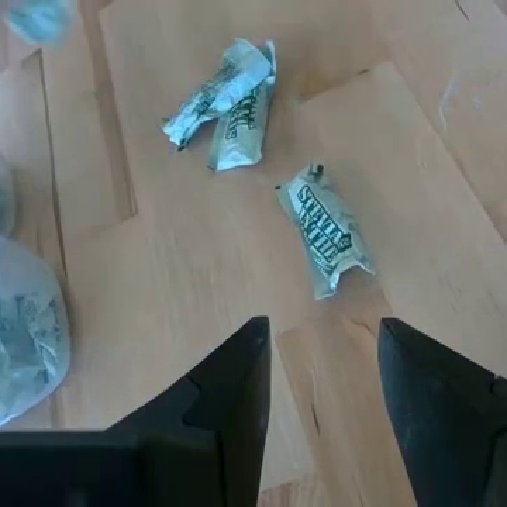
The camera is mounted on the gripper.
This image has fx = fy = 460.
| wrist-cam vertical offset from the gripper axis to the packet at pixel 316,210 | 1.4 centimetres up |
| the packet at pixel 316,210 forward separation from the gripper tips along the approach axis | 6.7 centimetres |
